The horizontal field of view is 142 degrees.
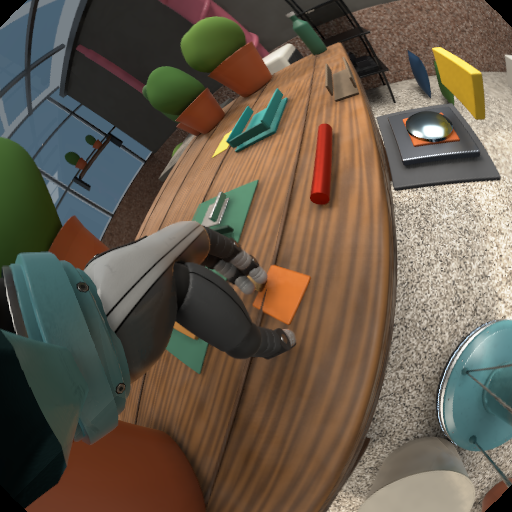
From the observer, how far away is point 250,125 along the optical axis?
1.556 ft

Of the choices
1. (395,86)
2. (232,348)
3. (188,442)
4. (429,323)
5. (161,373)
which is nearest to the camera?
(232,348)

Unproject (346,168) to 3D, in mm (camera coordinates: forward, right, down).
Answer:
(215, 108, -104)

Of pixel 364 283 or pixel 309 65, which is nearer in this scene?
pixel 364 283

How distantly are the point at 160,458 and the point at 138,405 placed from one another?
0.650ft

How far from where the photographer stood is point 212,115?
742 mm

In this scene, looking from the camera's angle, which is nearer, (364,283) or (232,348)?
(232,348)

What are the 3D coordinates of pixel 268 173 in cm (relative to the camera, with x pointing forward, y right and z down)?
(31.8, 2.0, -13.4)

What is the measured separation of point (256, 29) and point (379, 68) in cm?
133.4

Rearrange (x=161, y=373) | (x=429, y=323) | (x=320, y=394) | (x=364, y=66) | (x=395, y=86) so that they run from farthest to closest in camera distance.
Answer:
(x=395, y=86) → (x=364, y=66) → (x=429, y=323) → (x=161, y=373) → (x=320, y=394)

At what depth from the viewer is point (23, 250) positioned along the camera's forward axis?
18.4 cm

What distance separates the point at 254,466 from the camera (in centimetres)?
12.6

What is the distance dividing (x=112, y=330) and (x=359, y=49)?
102.60 inches

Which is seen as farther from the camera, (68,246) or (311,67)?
(311,67)

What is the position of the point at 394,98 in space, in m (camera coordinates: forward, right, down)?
(1.193, 1.265, -1.439)

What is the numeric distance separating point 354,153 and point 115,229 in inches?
151.52

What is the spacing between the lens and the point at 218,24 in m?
0.41

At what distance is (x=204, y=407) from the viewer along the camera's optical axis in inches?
7.78

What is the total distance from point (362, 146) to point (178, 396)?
41.7 centimetres

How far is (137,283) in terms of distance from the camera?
0.06 meters

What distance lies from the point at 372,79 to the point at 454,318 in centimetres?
238.1

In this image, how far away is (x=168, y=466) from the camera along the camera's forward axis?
5.20 inches

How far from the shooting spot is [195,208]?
1.506 feet
